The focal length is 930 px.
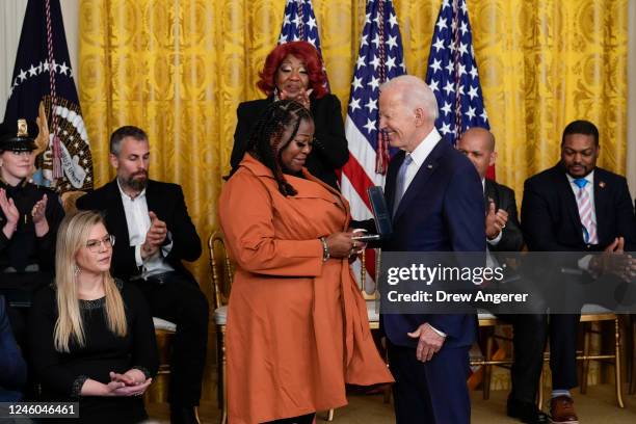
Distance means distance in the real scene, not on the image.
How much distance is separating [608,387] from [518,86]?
2.16 metres

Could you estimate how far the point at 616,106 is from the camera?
6547mm

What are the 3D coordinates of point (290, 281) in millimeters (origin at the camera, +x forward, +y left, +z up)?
(3568, 106, -266)

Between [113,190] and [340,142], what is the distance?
4.52ft

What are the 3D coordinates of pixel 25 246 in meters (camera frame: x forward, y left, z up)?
(4.80, 1.52, -0.18)

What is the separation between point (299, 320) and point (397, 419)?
1.72 feet

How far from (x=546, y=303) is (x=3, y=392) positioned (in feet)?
10.5

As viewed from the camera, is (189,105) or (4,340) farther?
(189,105)

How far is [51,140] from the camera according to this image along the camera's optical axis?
5629mm

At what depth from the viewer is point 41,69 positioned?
5.79 m

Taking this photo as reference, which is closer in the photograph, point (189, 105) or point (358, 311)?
point (358, 311)

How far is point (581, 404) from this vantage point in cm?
579

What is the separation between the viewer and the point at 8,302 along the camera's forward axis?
14.8 ft

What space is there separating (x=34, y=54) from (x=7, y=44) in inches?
12.7

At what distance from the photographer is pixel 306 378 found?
360 centimetres

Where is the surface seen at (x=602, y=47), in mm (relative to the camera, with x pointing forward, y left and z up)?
(6527, -2002, 1160)

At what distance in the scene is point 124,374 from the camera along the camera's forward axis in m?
3.64

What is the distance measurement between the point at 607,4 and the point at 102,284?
14.5ft

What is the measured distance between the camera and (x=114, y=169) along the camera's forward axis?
609 cm

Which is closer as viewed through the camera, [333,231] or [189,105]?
[333,231]

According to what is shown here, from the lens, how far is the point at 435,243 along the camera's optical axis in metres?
3.31
